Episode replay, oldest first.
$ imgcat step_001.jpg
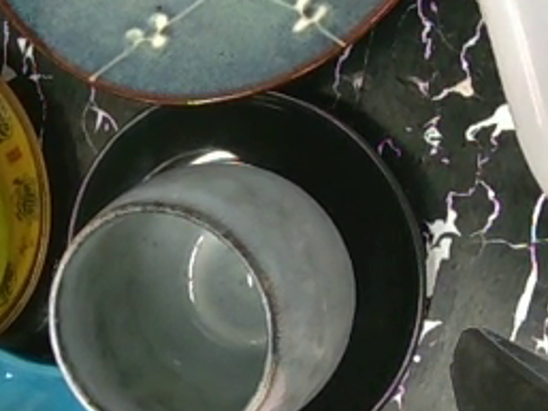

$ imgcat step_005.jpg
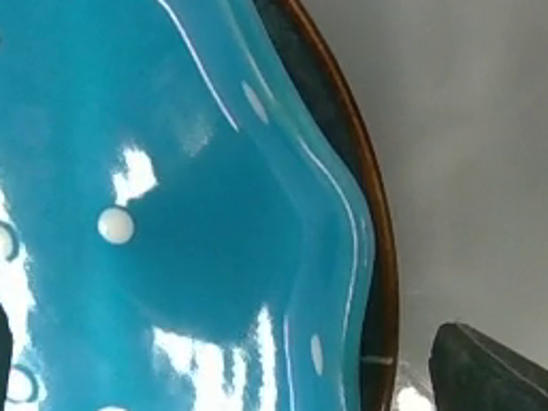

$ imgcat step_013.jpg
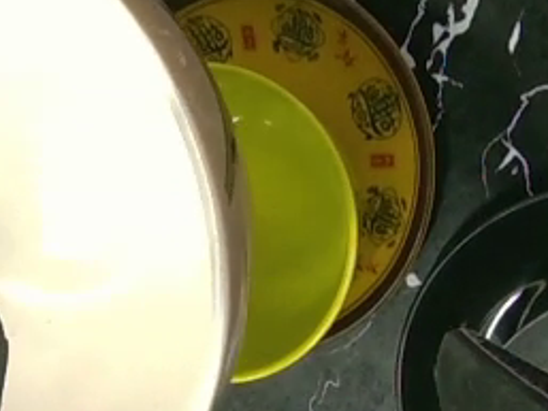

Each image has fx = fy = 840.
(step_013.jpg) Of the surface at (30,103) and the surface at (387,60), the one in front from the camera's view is the surface at (30,103).
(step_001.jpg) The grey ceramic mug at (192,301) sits 0.344 m from the camera.
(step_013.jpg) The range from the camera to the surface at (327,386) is 0.341 m.
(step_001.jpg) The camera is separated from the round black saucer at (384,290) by 0.305 m.
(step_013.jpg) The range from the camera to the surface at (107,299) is 0.244 m.
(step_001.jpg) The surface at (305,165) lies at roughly 0.312 m from the camera.
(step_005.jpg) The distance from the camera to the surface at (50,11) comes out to 0.152 m.
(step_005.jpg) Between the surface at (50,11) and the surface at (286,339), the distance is 0.075 m.
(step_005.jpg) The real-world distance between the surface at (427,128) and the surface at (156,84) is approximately 0.059 m.
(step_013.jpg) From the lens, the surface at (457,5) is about 0.302 m away.
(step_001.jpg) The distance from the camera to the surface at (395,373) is 0.306 m.
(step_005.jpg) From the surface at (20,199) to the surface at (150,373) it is 0.044 m.
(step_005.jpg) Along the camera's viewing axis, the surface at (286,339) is 0.158 m out.
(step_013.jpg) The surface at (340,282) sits 0.274 m from the camera.
